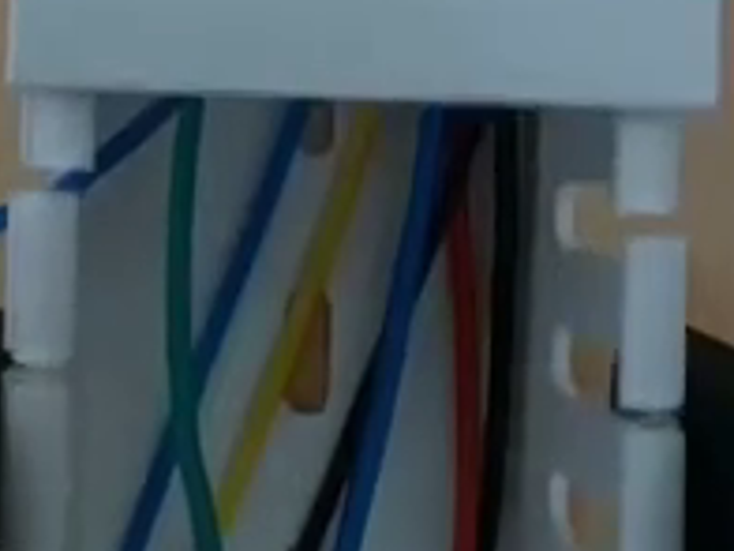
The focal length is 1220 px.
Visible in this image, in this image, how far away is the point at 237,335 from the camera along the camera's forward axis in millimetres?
127

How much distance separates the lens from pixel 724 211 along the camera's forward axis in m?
0.140

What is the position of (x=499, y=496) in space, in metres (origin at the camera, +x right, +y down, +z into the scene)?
(0.013, 0.023, 0.132)

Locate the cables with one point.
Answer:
(245, 470)

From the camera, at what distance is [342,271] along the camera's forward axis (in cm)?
12.9

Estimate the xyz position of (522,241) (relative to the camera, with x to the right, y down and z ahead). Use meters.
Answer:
(0.016, -0.004, 0.128)

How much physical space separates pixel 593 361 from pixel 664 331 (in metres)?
0.011

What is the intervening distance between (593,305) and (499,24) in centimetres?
2.9

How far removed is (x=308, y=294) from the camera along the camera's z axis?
128 millimetres

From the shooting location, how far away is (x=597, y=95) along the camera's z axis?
0.084 metres

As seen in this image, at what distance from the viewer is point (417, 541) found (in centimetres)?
13.2

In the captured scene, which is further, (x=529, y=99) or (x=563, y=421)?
(x=563, y=421)

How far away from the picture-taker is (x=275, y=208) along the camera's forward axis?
0.416 ft

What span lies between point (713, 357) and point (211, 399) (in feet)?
0.169

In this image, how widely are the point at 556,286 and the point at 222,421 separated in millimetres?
38

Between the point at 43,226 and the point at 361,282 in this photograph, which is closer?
the point at 43,226

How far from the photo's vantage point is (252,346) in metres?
0.127
